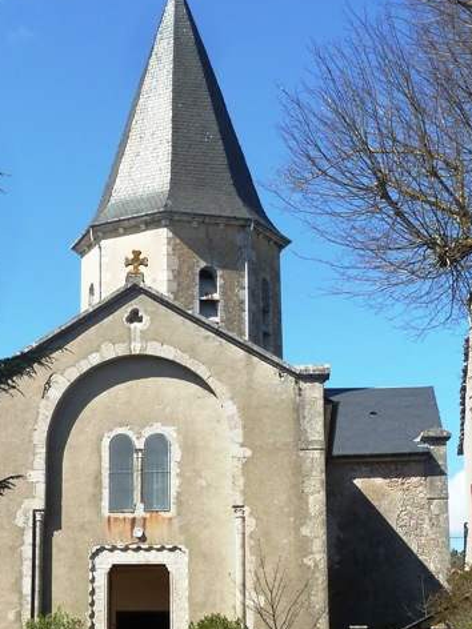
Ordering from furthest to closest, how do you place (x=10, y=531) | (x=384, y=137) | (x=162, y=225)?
(x=162, y=225), (x=10, y=531), (x=384, y=137)

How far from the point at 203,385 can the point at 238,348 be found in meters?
1.05

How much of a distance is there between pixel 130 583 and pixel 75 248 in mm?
10465

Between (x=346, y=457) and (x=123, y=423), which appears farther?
(x=346, y=457)

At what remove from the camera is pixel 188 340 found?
2360 cm

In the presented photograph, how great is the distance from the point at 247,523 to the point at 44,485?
13.6ft

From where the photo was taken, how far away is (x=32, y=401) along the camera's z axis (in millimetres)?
23140

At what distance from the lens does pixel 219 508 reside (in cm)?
2272

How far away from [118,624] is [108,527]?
11.4ft

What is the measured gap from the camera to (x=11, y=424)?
23.0m

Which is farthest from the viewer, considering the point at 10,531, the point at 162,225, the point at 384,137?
the point at 162,225

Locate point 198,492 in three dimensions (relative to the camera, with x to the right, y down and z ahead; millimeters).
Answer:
(-764, 3594, 22838)

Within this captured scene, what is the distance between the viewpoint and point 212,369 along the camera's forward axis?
23357mm

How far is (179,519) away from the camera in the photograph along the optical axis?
22738 mm

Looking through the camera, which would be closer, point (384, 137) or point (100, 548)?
point (384, 137)

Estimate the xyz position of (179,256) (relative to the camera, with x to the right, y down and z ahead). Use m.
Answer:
(-1.45, -1.48, 29.18)

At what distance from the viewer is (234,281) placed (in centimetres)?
2959

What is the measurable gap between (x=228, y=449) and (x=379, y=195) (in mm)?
12603

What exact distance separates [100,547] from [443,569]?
10.2 meters

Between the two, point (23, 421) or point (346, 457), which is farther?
point (346, 457)

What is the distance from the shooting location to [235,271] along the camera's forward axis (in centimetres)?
2966

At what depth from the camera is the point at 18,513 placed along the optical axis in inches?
882

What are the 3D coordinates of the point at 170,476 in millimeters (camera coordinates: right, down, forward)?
(-1337, 3286, 22938)
